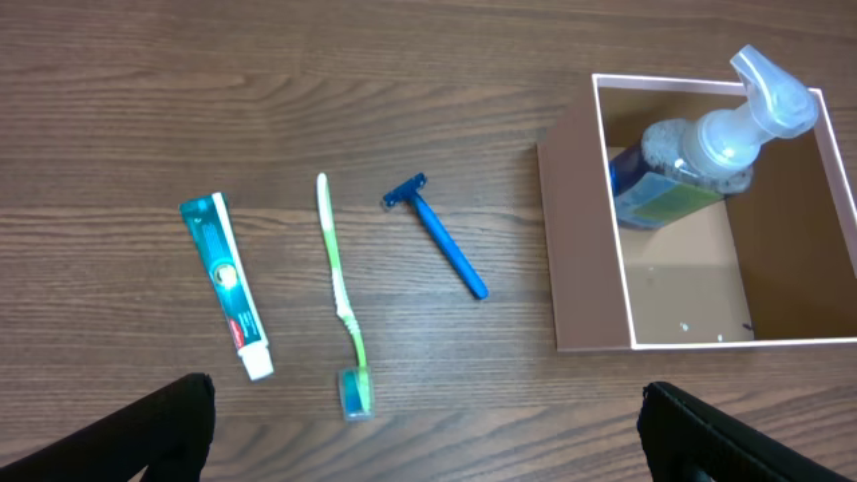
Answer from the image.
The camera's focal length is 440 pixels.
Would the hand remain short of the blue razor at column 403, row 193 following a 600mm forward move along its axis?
no
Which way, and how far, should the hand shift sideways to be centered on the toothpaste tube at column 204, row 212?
left: 172mm
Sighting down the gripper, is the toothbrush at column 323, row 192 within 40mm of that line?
no
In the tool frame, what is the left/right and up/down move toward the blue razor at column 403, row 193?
left: 21mm / down: 48mm
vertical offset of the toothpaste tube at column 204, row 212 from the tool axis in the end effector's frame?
down: 52mm
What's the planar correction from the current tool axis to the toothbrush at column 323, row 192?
left: 85mm / down: 45mm
